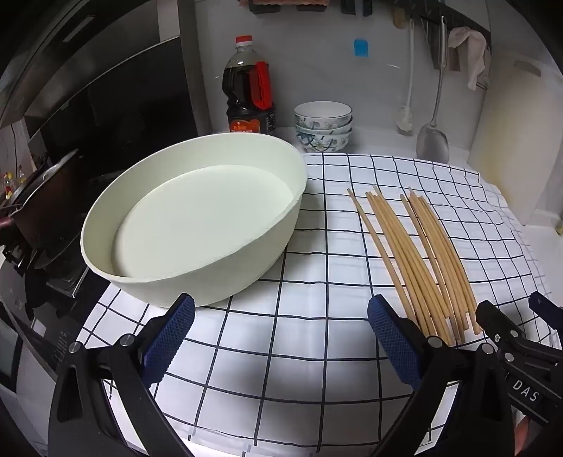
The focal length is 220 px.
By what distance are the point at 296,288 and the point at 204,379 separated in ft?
0.405

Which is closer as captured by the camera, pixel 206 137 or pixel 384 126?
pixel 206 137

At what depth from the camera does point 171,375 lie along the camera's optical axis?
5.59 inches

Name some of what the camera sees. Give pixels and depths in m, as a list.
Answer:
- cream round basin (197, 225): 0.256 m

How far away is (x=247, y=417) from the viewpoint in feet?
0.393

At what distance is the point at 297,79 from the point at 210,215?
360 mm

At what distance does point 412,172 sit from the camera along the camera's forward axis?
1.138 ft

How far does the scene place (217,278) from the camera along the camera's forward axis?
153mm

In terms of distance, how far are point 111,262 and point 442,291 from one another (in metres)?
0.396

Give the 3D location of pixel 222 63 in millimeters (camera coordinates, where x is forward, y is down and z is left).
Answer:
(358, -385, 134)

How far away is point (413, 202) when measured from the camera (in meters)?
0.296

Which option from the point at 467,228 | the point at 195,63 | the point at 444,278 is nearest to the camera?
the point at 444,278

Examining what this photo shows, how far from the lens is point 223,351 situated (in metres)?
0.163

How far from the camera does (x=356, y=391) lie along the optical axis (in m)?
0.132

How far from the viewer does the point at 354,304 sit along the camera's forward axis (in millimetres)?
191

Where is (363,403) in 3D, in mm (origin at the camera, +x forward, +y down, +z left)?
(122, 133, -64)

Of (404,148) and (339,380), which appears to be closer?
(339,380)

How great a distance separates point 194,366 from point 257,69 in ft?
1.425
